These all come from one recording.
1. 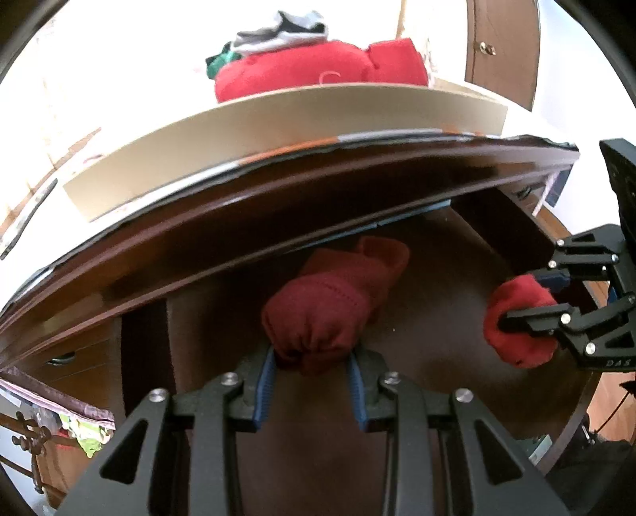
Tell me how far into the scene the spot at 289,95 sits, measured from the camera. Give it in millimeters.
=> 98 mm
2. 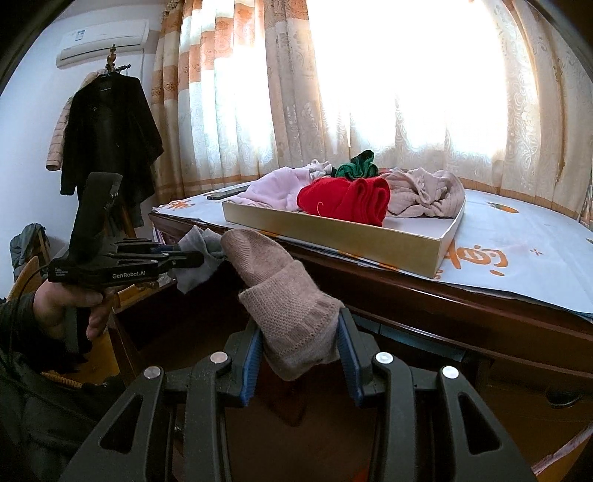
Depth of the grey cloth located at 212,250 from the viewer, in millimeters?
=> 245 mm
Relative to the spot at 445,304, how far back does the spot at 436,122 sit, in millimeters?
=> 364 mm
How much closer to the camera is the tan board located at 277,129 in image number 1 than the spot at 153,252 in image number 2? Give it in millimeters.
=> 116 mm
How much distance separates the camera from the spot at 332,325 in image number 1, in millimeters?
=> 87 mm
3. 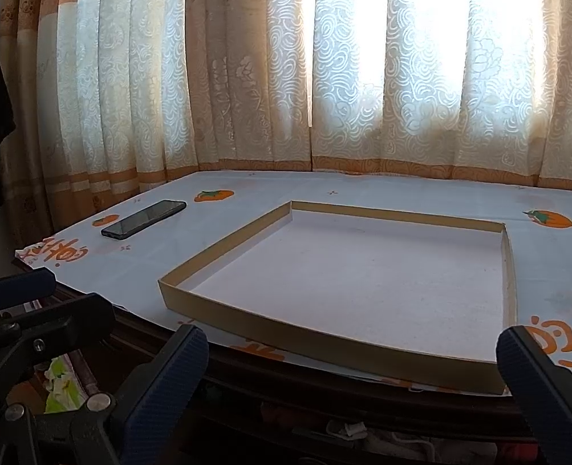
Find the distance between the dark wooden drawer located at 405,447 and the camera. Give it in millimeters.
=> 218 mm
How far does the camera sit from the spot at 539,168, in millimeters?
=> 559 mm
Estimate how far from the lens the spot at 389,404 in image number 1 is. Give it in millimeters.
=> 65 mm
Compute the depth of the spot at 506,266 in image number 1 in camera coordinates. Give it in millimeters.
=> 249 mm
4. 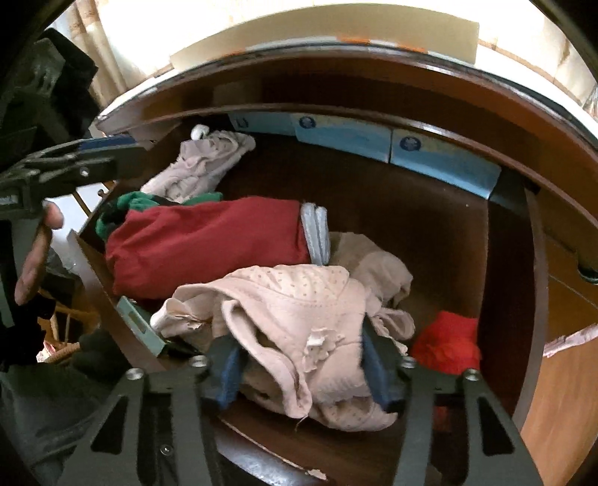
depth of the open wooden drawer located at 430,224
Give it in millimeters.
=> 189 mm
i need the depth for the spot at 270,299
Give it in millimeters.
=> 100 mm
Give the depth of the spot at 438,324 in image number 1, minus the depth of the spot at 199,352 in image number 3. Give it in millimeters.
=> 110 mm
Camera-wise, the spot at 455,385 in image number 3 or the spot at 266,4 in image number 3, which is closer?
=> the spot at 455,385 in image number 3
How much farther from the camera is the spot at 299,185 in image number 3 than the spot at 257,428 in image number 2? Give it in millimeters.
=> 477 mm
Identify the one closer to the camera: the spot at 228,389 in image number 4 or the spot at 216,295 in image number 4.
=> the spot at 228,389 in image number 4
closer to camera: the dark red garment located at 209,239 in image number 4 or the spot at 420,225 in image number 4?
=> the dark red garment located at 209,239 in image number 4
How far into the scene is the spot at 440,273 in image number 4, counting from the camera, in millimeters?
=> 165 mm
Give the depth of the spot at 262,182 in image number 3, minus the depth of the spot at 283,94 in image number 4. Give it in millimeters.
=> 591 mm
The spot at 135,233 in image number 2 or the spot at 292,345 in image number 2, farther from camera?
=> the spot at 135,233 in image number 2
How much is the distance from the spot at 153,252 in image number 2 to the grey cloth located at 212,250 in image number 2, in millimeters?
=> 74 mm
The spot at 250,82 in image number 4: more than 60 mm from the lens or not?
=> yes
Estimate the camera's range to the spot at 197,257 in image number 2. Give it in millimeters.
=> 238 mm
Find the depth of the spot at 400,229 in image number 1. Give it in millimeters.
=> 295 mm
